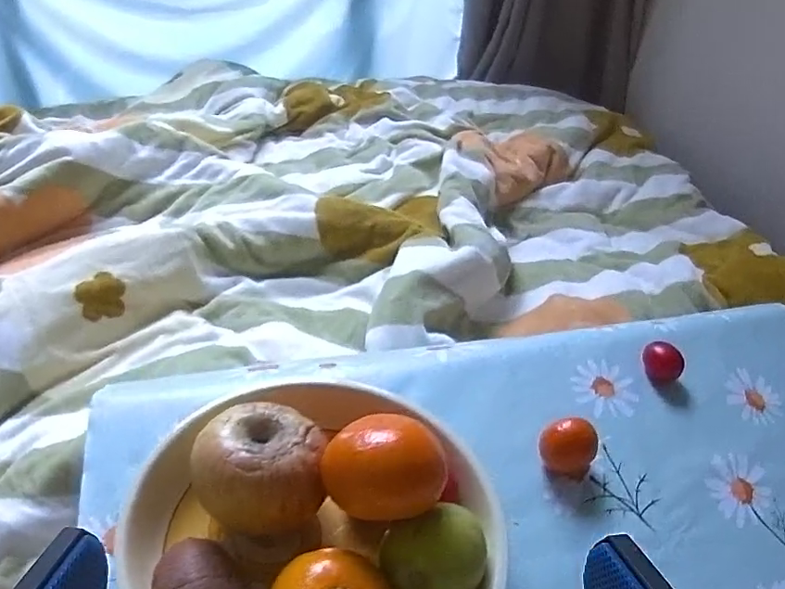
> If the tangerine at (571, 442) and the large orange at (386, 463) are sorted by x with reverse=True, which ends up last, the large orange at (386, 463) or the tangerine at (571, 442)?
The large orange.
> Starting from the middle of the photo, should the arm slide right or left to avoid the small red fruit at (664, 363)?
Left.
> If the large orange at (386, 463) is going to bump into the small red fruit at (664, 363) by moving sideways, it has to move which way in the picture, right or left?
Right.
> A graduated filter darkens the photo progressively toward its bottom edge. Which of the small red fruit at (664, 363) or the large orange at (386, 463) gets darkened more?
The large orange.
